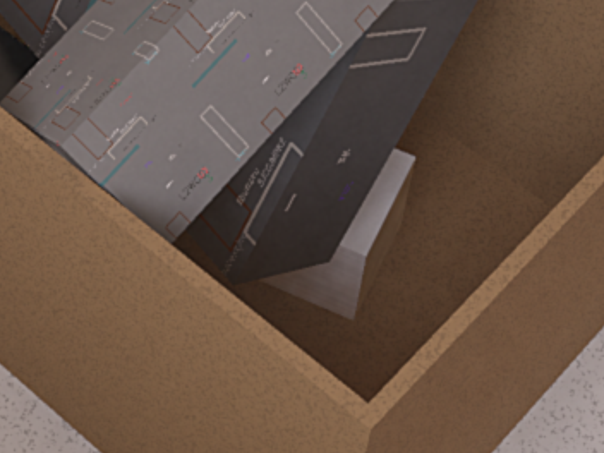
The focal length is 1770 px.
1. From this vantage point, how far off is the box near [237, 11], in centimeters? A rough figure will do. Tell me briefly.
Roughly 66 centimetres.
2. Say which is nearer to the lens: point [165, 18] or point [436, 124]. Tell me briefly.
Point [165, 18] sits closer.
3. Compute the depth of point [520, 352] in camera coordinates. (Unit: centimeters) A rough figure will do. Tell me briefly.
Its depth is about 74 centimetres.
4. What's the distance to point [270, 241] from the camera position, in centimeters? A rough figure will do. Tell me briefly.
It's about 77 centimetres away.
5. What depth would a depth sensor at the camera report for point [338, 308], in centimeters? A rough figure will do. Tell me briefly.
Around 87 centimetres.
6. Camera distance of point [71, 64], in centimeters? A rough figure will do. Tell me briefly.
Looks like 68 centimetres.
